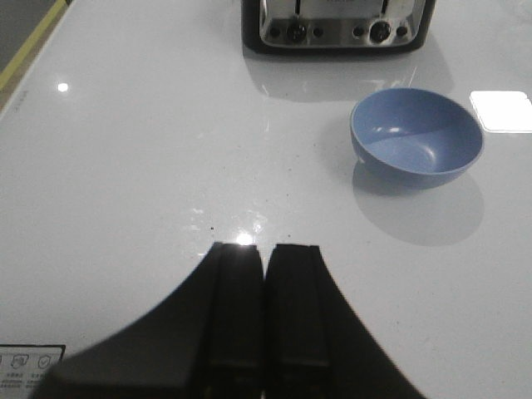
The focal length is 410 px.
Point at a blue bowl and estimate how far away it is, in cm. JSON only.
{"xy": [414, 137], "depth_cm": 48.4}
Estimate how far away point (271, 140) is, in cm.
49.6
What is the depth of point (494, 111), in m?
0.525
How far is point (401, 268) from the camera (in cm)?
38.5
